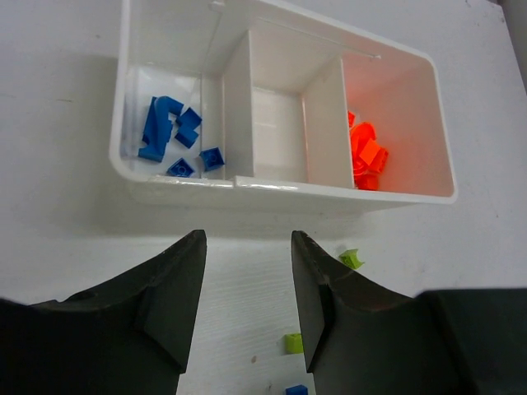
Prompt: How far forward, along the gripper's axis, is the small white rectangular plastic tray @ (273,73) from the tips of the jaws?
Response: 20.1 cm in the pointing direction.

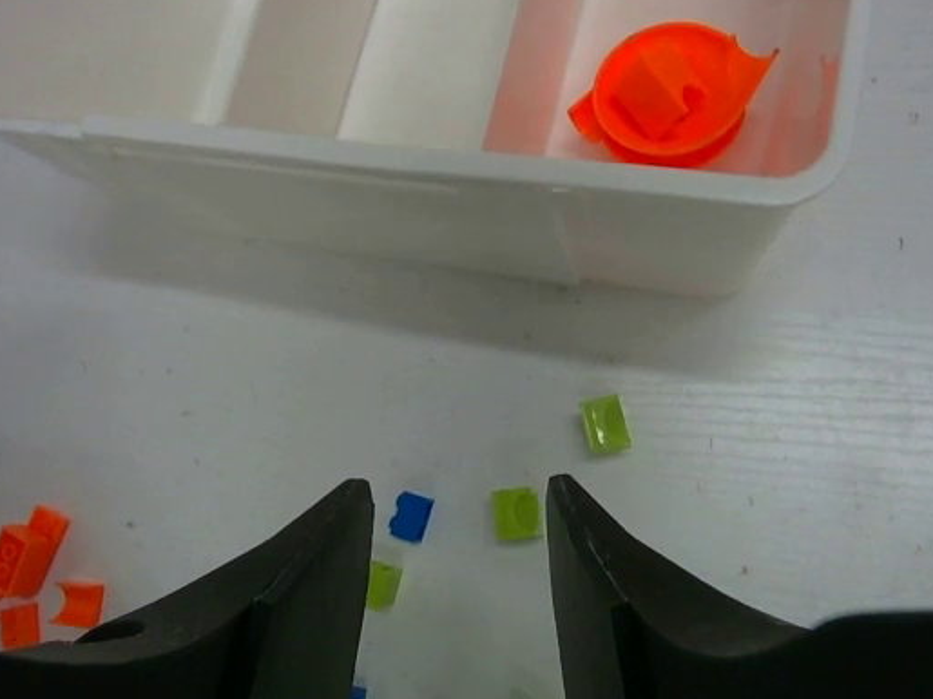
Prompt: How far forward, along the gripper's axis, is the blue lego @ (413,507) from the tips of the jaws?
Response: 4.9 cm in the pointing direction.

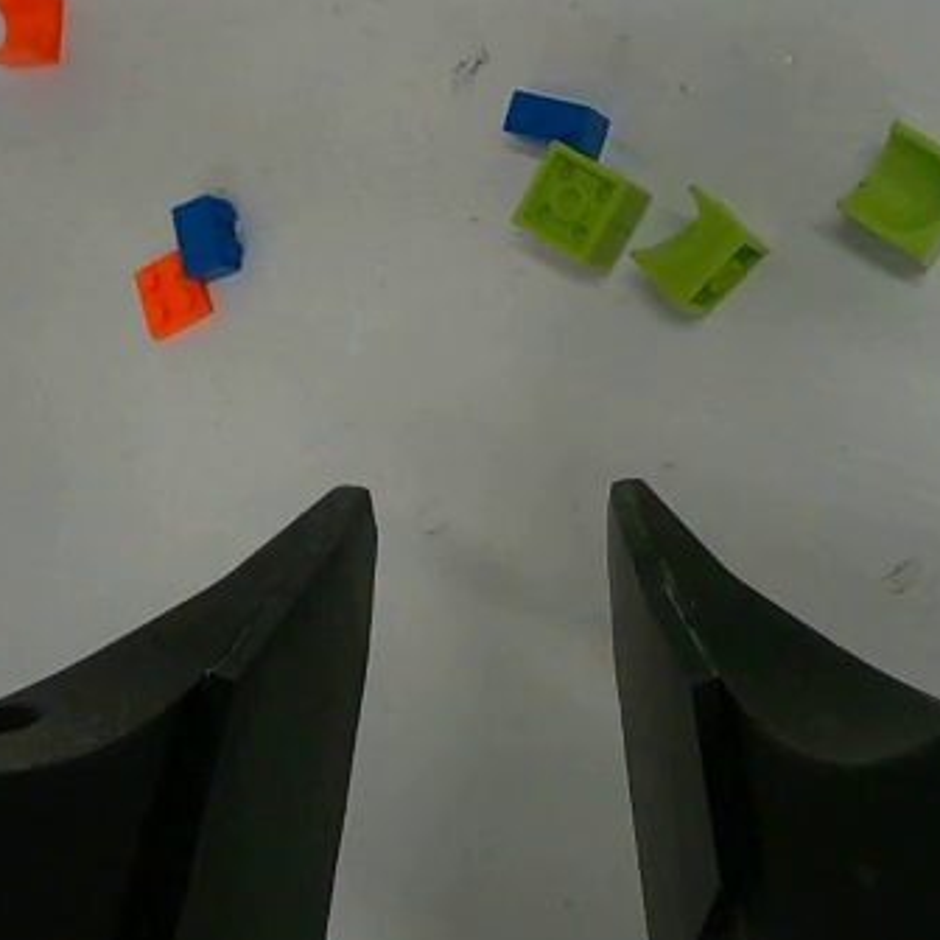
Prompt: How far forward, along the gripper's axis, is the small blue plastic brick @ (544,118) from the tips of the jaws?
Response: 7.7 cm in the pointing direction.

